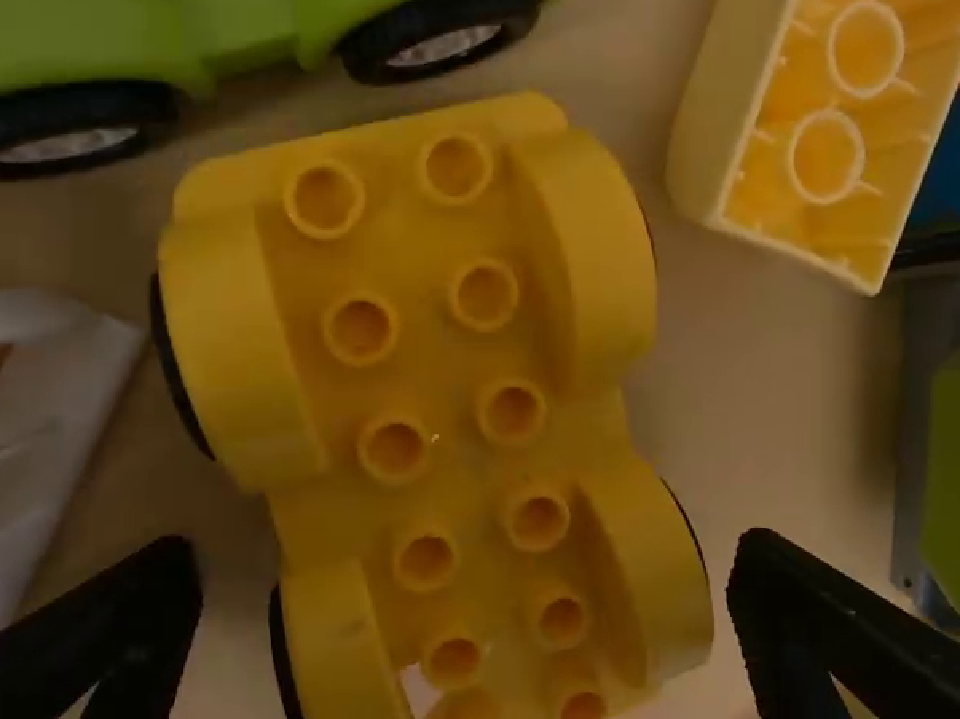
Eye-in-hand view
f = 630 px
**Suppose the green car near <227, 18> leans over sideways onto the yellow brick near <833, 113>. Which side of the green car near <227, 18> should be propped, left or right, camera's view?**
Right.

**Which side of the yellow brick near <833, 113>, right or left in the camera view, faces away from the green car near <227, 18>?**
Right.

